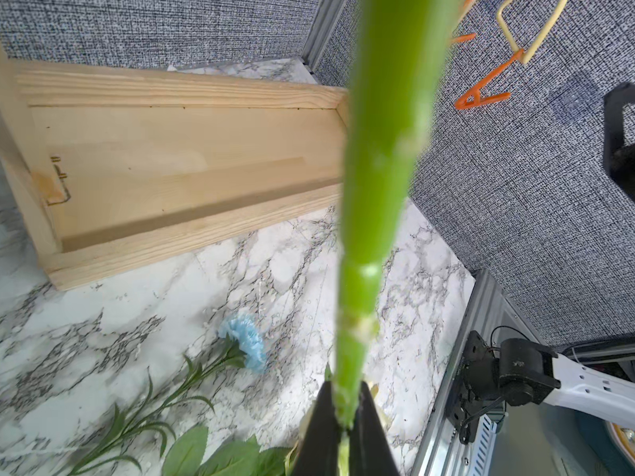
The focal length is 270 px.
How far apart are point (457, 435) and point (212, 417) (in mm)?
386

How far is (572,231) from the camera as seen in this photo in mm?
520

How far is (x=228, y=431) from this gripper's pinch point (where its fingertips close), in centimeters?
27.6

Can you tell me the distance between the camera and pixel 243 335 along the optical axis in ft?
0.971

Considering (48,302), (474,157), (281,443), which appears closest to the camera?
(48,302)

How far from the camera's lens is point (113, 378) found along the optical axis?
0.278 meters

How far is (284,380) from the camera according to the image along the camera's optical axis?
0.347 meters

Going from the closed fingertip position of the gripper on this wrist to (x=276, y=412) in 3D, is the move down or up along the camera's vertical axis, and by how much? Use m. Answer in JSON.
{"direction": "down", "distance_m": 0.150}

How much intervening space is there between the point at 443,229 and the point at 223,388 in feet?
2.035

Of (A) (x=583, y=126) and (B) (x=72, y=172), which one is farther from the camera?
(A) (x=583, y=126)

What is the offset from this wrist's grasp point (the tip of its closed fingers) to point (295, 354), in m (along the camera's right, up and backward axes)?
(-0.036, -0.099, -0.274)

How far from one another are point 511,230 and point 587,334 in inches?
11.98

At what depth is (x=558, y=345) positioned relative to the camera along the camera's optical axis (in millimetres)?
633

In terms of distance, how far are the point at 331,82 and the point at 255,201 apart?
457 millimetres

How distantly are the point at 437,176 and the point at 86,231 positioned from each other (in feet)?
2.182

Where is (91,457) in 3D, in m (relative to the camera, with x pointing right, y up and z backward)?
(-0.195, -0.179, -0.244)

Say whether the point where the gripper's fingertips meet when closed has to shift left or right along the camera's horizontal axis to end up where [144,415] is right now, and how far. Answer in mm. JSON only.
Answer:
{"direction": "left", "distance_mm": 178}

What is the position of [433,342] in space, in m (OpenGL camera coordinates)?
(0.225, -0.188, -0.490)

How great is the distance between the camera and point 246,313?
14.21 inches

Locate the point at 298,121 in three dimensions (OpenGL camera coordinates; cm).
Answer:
(-3.6, 22.4, -55.9)

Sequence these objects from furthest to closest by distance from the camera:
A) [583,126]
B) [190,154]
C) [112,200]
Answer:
[583,126]
[190,154]
[112,200]

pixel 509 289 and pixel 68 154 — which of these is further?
pixel 509 289

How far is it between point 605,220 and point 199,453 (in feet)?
2.490

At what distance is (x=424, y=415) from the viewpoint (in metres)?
0.415

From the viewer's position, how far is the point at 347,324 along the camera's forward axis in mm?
60

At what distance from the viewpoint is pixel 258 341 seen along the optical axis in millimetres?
300

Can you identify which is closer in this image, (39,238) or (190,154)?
(39,238)
